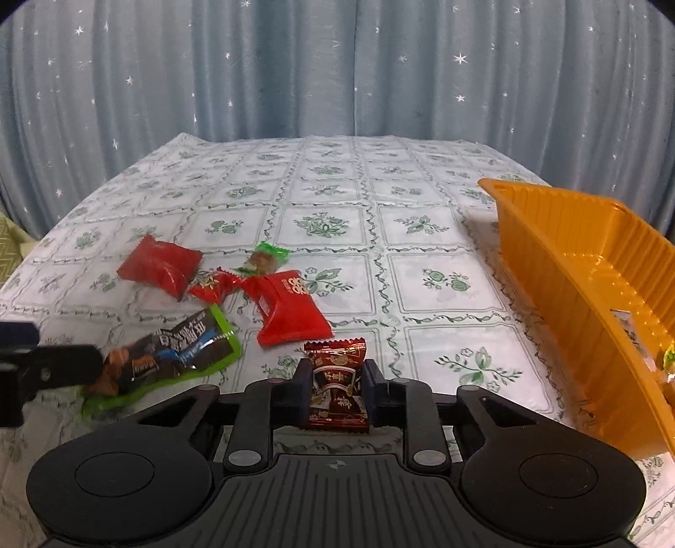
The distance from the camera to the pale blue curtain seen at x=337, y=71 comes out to 571 millimeters.
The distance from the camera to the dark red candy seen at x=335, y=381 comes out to 129 millimeters.
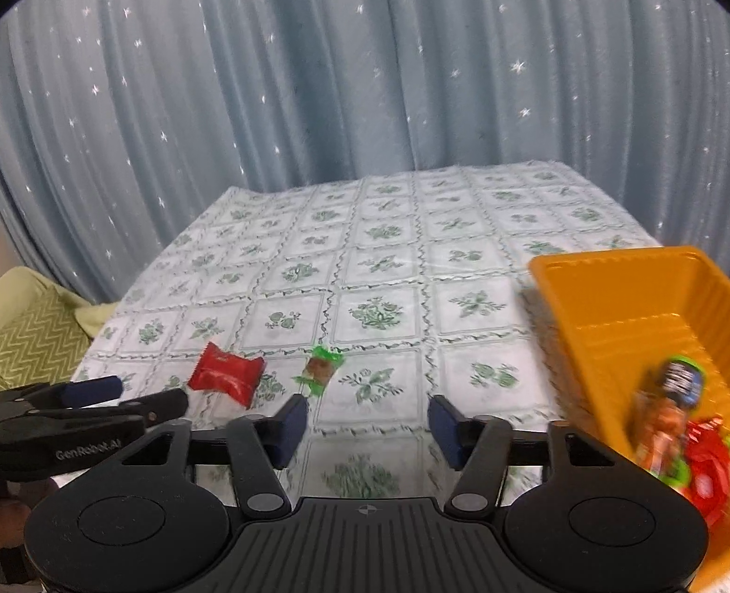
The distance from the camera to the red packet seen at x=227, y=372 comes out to 285 millimeters.
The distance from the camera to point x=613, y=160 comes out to 672 millimeters.
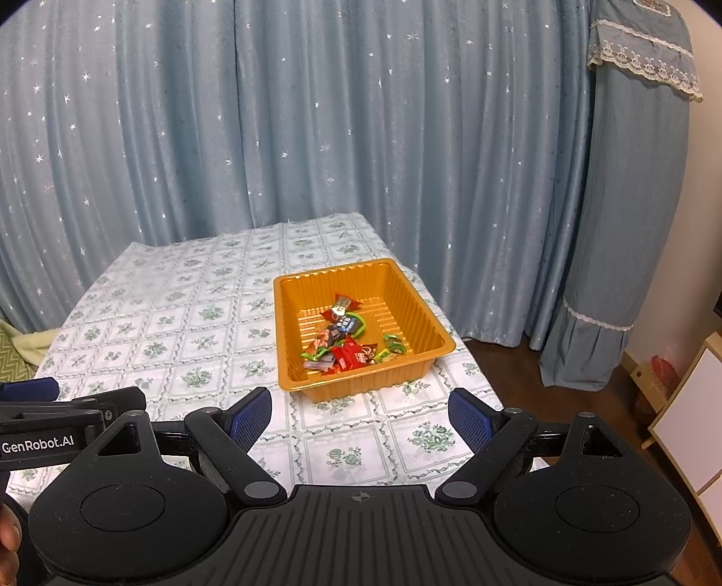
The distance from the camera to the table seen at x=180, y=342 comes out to 540 millimeters.
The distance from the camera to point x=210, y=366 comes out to 490 millimeters.
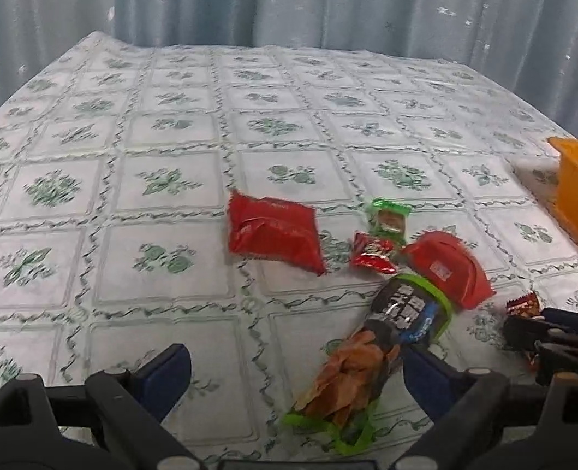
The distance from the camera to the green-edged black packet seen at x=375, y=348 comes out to 182 millimeters.
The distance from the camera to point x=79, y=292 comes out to 220 millimeters.
